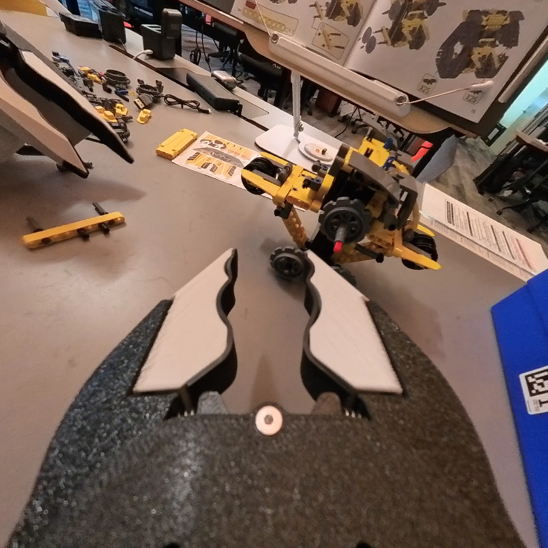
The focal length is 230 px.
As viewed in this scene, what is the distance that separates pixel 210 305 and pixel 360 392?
5.9cm

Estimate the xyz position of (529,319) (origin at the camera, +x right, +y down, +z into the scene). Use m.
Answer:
(0.273, 0.049, 0.245)

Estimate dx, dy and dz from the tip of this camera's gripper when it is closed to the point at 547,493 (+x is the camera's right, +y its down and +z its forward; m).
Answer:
(0.193, 0.169, 0.010)

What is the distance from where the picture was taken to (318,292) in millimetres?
99

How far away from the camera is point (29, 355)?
13.9 centimetres

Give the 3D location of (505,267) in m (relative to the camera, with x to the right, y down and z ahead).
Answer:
(0.401, -0.011, 0.399)

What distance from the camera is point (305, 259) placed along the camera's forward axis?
127 millimetres

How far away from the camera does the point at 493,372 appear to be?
0.785 ft

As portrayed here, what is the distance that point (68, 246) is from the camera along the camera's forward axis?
19.0 centimetres

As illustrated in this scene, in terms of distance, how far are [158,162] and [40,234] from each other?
0.551ft

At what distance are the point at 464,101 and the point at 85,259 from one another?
437 mm

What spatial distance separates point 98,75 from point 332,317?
1.858 ft

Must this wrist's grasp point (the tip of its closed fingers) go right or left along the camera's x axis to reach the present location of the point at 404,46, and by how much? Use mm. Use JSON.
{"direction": "right", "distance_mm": 153}

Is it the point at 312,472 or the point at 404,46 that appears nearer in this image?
the point at 312,472

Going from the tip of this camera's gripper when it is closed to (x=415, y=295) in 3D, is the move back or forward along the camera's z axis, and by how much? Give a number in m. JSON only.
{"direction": "forward", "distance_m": 0.129}

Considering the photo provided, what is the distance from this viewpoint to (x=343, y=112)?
12.416 feet

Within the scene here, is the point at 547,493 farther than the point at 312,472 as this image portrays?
Yes

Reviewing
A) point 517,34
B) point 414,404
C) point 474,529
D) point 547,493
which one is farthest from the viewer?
point 517,34

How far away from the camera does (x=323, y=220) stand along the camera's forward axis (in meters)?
0.177

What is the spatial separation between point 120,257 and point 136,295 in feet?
0.139

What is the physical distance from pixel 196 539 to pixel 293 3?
1.565ft

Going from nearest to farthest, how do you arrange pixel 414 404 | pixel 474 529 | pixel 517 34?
pixel 474 529, pixel 414 404, pixel 517 34

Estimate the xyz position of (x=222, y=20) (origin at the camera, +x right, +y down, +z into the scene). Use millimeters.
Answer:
(-311, -1532, 1389)

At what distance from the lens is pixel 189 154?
0.334 meters

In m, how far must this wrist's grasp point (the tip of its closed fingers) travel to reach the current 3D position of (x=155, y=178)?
0.215

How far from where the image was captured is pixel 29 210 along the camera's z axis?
0.656 feet

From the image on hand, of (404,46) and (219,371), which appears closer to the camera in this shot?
(219,371)
